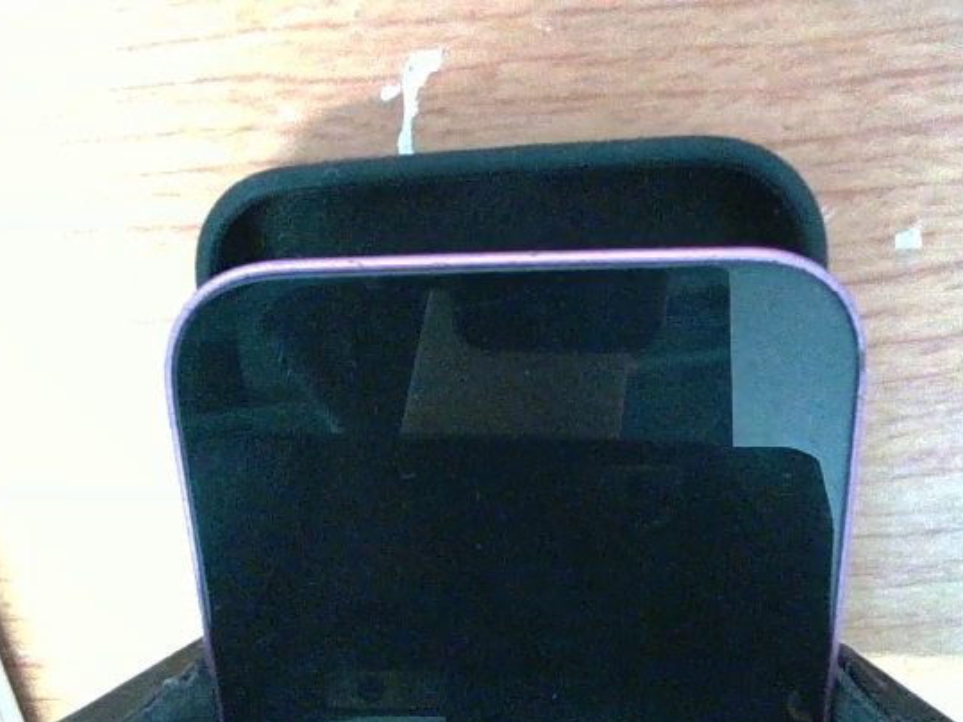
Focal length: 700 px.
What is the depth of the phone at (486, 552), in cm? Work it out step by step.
Physical size ≈ 7.0 cm
Edges: (195, 552), (844, 552)
Size in the image = 844 − 195 = 649 px
Distance = focal length × physical size / size in the image = 700 × 7.0 / 649 = 7.6 cm
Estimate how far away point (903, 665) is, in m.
0.104
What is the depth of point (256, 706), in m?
0.080
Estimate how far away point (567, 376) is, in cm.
7.1
